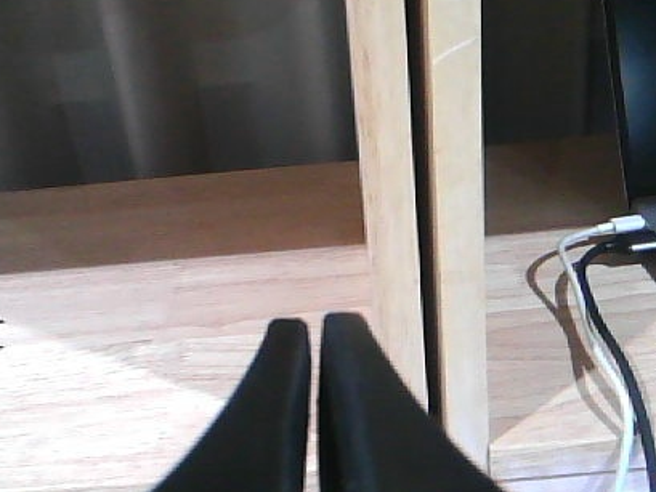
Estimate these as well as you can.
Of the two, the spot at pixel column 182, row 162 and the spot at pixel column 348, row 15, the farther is the spot at pixel column 182, row 162.
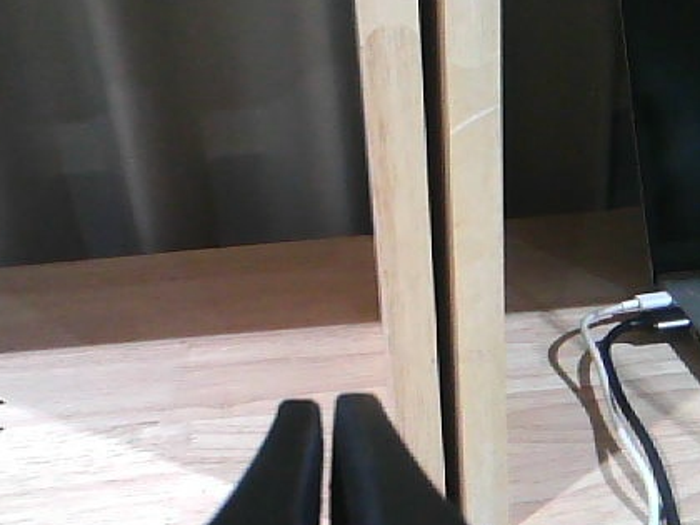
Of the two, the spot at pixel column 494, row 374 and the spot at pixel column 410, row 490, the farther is the spot at pixel column 494, row 374.
